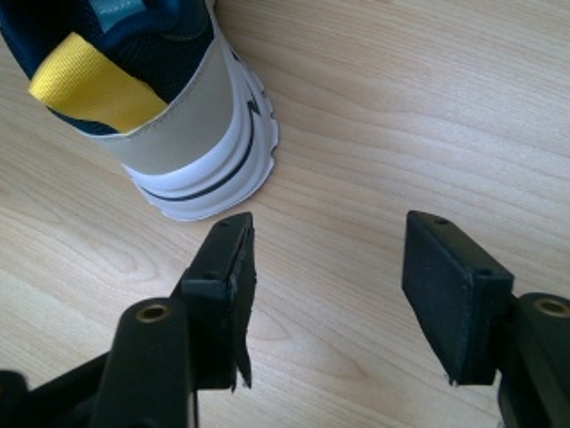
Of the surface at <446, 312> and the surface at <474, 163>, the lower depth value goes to the surface at <446, 312>.
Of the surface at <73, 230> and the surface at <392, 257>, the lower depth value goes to the surface at <392, 257>.
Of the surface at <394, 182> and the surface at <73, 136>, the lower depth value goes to the surface at <394, 182>.
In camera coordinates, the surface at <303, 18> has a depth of 21 centimetres.
